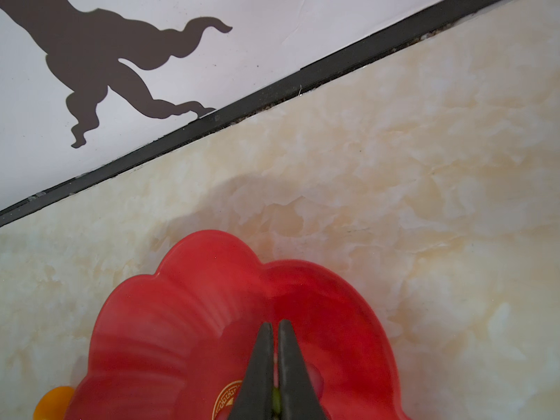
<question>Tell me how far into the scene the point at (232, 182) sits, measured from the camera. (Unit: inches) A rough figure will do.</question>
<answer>9 in</answer>
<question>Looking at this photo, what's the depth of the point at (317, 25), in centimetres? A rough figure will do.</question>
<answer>20 cm</answer>
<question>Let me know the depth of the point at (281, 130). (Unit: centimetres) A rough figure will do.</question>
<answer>21 cm</answer>
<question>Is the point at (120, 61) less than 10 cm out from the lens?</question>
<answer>nope</answer>
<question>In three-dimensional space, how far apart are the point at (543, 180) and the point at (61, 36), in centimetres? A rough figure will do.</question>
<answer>36 cm</answer>
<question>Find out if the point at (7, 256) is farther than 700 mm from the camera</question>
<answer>nope</answer>
